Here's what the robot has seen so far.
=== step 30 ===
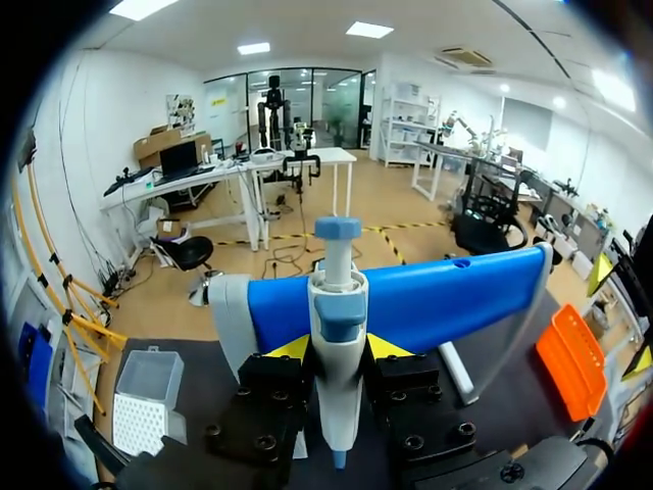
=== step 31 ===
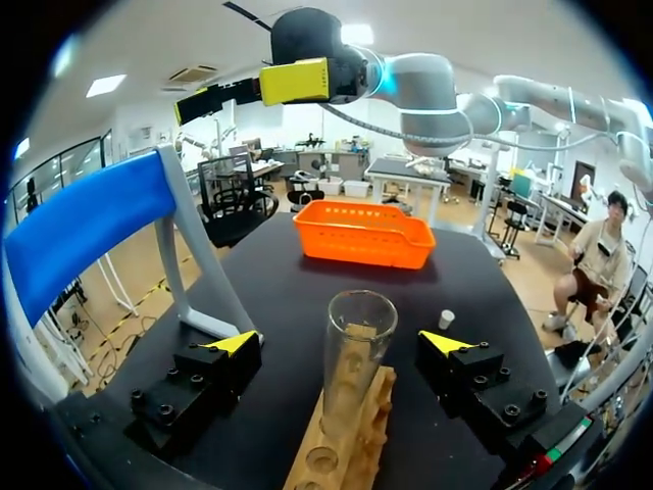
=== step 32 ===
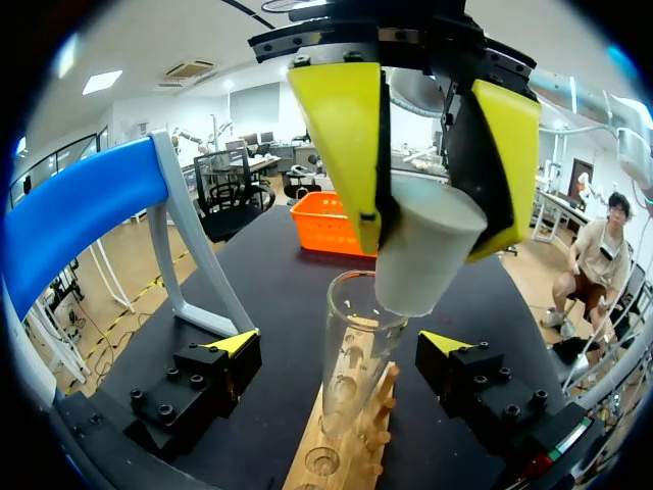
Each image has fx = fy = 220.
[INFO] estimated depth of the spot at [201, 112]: 12.4 feet.
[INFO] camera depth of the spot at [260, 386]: 0.7 feet.
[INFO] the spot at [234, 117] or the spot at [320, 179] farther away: The spot at [234, 117].
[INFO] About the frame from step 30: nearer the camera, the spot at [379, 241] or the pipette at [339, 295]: The pipette at [339, 295].
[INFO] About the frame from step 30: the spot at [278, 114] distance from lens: 7.5 feet.
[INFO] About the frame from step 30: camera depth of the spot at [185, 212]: 7.9 feet.
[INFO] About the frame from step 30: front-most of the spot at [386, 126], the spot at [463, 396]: The spot at [463, 396].
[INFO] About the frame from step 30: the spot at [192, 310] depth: 4.2 feet.
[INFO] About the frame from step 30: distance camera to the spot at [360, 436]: 0.8 feet.
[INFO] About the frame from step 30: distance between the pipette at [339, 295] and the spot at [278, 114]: 9.7 feet.
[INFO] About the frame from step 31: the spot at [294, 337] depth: 1.0 feet.
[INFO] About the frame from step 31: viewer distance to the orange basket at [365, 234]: 1.3 feet.
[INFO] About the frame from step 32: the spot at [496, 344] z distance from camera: 0.8 feet.
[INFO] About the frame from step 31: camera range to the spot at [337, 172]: 12.2 feet.
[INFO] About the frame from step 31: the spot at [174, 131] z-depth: 10.4 feet.
